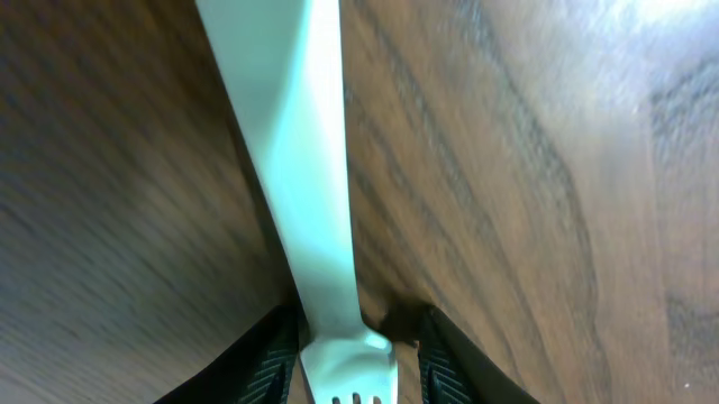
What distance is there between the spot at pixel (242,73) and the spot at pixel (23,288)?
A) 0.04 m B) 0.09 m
B
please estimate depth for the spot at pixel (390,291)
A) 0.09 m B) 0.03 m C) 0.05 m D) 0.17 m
A
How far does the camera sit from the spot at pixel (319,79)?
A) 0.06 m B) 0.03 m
A
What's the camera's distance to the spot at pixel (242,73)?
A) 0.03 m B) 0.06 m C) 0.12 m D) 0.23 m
B
